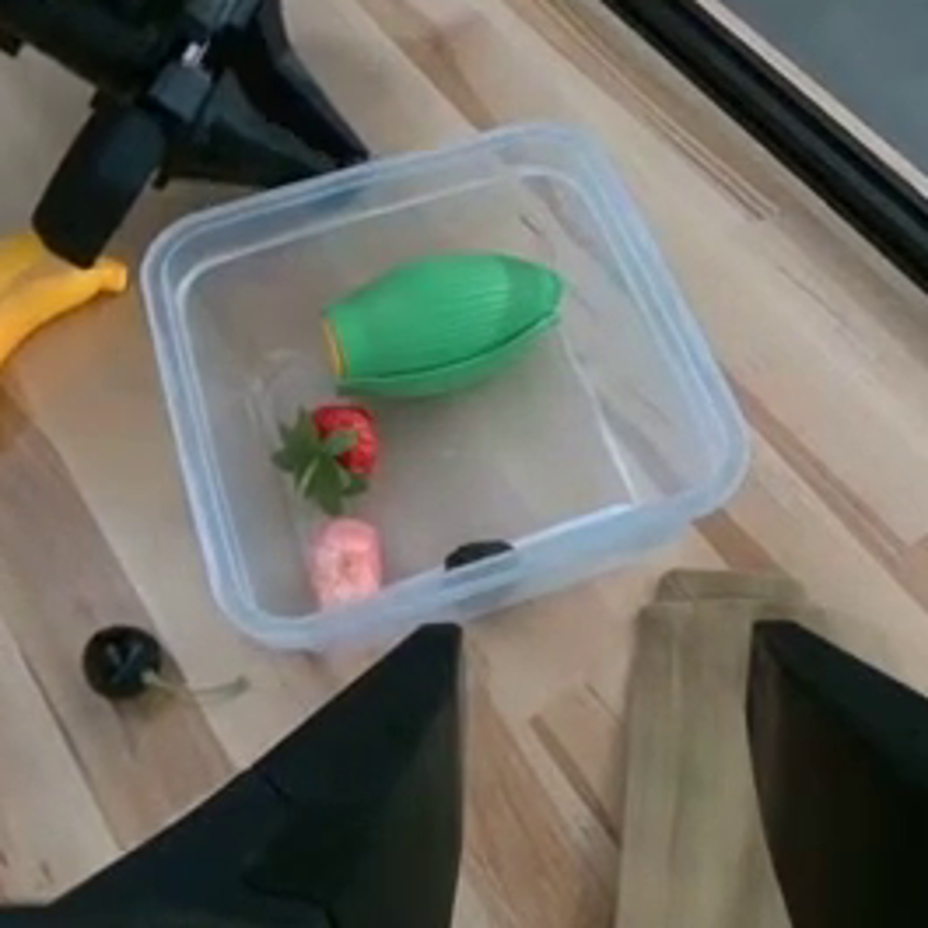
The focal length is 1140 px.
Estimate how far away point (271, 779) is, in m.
0.07
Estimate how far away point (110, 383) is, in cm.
44.8
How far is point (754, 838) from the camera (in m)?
0.35
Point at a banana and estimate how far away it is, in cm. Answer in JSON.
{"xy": [12, 285], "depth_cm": 44.2}
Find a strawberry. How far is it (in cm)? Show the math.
Pixel: (330, 449)
Opposite edges: (296, 483), (370, 418)
Apparent size = √((370 - 296)² + (483 - 418)²) = 98 px
Real size ≈ 3.5 cm
Depth = focal length × real size / apparent size = 1140 × 3.5 / 98 = 40.7 cm
